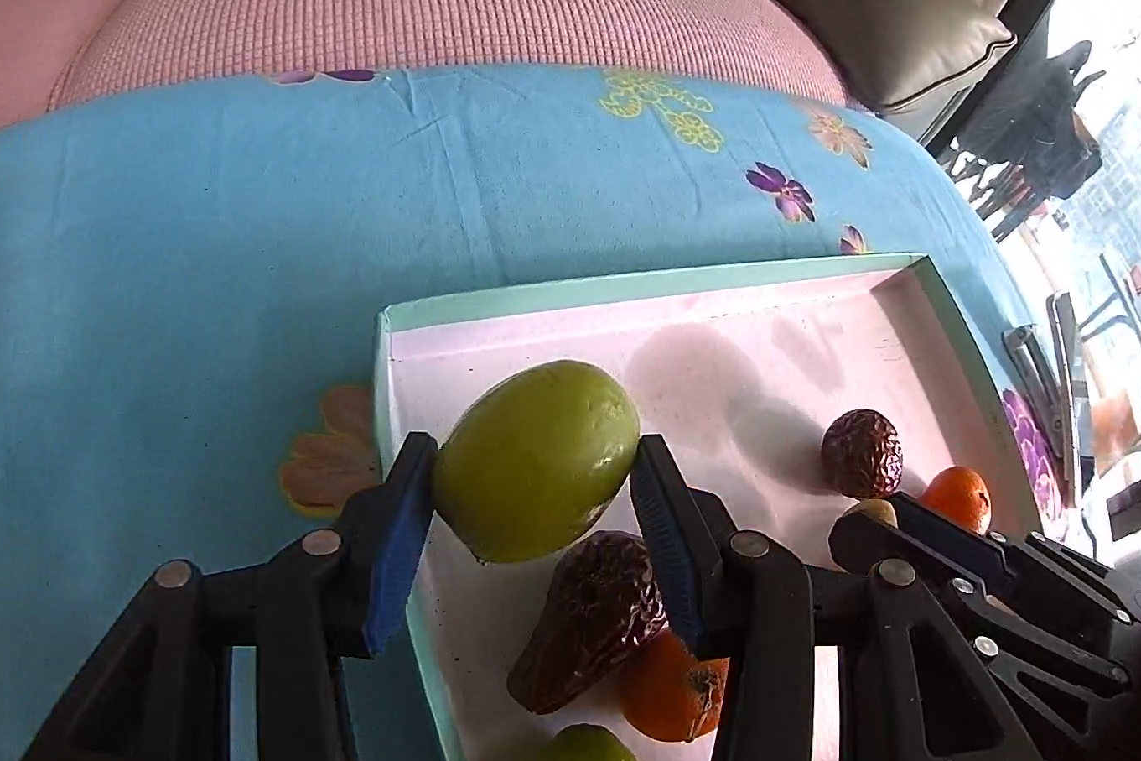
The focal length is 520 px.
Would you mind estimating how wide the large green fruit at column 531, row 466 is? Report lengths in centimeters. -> 4.8 centimeters.
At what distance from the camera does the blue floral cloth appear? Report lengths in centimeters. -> 14.7 centimeters.
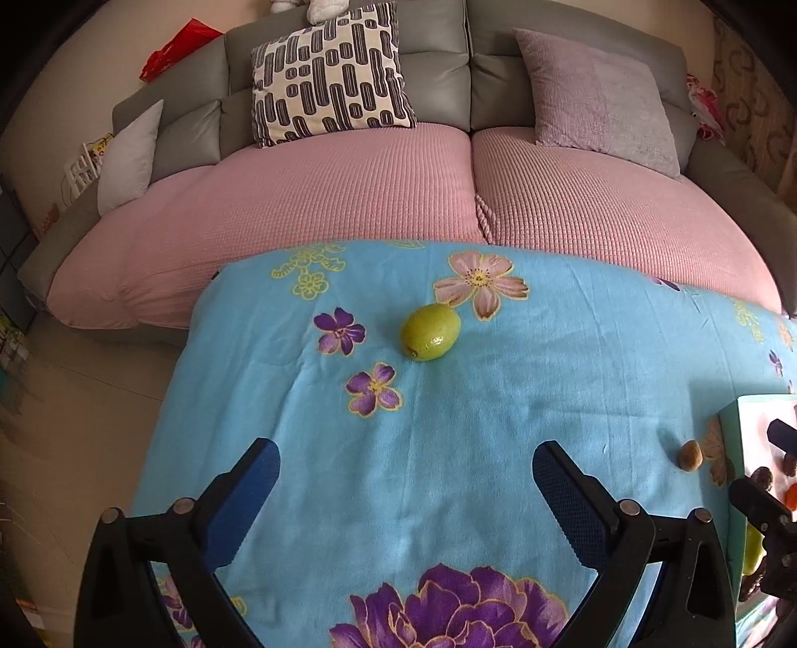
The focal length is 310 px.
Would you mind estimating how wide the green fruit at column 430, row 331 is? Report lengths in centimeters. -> 5.0 centimeters.
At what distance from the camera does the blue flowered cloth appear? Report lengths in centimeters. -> 17.3 centimeters.
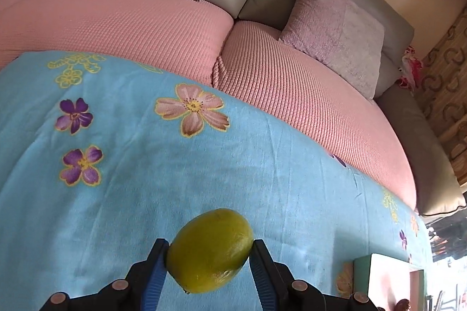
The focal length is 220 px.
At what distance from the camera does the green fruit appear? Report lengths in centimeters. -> 9.8 centimeters.
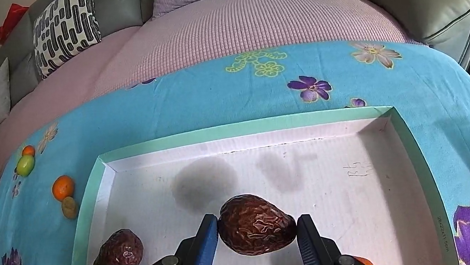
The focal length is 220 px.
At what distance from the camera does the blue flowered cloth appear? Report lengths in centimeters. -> 24.5 centimeters.
